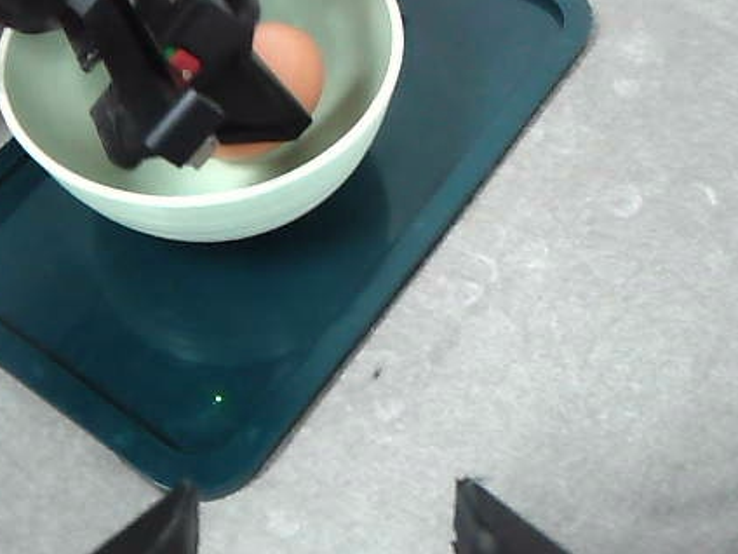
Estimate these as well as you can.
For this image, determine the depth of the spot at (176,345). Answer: Roughly 272 millimetres.
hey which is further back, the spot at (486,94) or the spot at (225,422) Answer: The spot at (486,94) is deeper.
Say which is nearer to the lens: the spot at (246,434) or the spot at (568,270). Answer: It looks like the spot at (246,434) is nearer.
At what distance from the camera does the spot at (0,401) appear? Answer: Depth: 263 millimetres.
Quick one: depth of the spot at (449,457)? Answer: Looks like 256 millimetres.
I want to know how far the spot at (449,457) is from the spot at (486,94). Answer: I get 153 millimetres.
